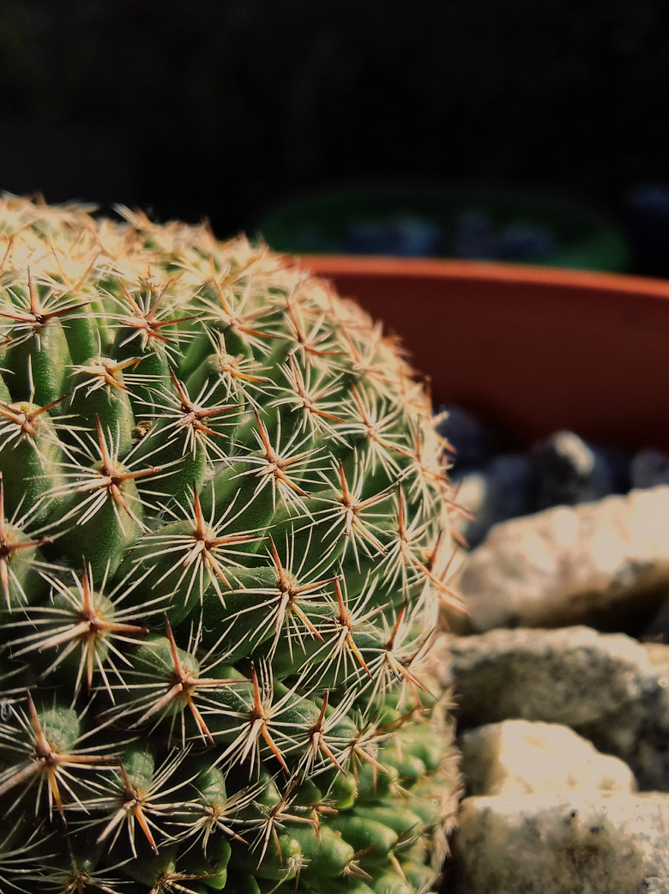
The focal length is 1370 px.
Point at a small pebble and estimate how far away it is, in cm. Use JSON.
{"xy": [568, 472], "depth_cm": 23.1}
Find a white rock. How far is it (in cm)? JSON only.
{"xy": [541, 675], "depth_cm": 18.6}
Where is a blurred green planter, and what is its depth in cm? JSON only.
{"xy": [446, 227], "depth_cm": 41.5}
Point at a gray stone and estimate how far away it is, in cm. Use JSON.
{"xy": [538, 760], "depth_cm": 17.8}
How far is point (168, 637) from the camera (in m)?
0.144
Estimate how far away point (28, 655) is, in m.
0.140
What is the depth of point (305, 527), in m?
0.151
